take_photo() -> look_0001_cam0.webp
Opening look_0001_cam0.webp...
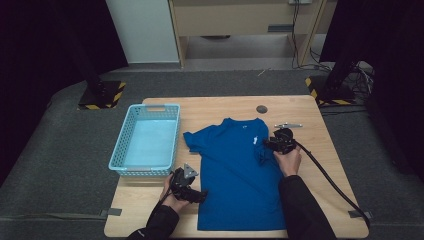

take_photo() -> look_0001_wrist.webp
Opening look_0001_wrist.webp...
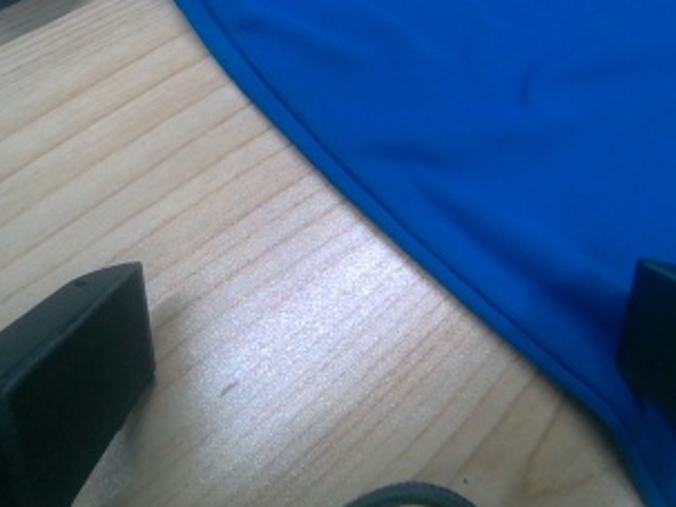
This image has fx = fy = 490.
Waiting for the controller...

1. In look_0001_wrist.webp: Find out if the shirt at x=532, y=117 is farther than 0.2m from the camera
No.
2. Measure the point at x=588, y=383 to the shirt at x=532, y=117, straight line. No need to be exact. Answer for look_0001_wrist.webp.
Approximately 0.06m.
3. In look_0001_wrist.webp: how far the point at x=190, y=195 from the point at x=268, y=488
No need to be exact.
Approximately 0.06m.
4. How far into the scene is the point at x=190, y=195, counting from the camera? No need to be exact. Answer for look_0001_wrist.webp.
Approximately 0.11m.
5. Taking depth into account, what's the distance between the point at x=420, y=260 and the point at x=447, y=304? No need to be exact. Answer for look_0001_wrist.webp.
Approximately 0.01m.
